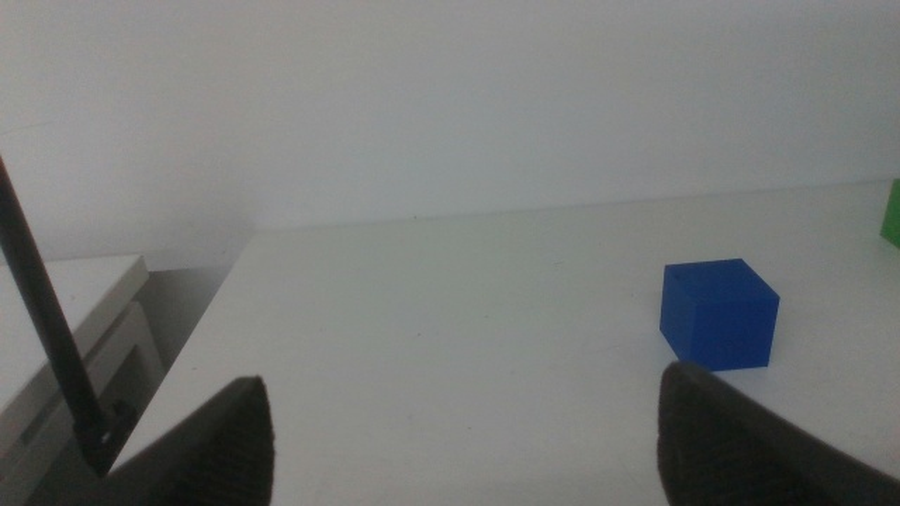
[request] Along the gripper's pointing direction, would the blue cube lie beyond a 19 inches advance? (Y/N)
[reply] N
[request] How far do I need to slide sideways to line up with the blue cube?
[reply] Right by 6 inches
